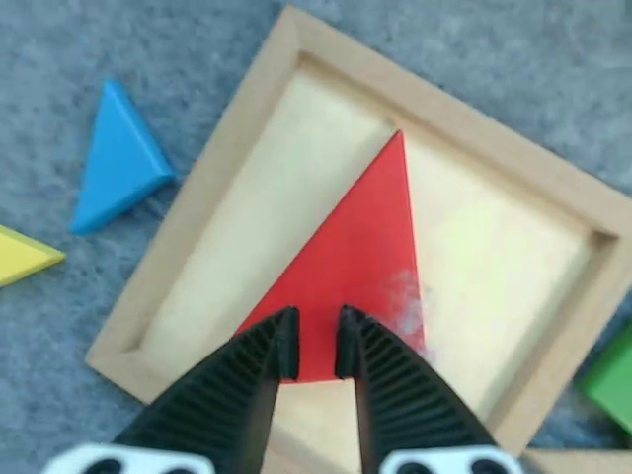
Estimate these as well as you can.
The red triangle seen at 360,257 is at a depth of 0.114 metres.
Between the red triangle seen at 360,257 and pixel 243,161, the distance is 0.040 metres.
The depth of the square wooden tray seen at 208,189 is 0.118 metres.
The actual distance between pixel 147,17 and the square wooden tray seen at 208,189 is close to 0.047 metres.
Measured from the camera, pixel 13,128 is 0.123 metres away.
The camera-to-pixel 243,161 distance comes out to 0.117 metres.
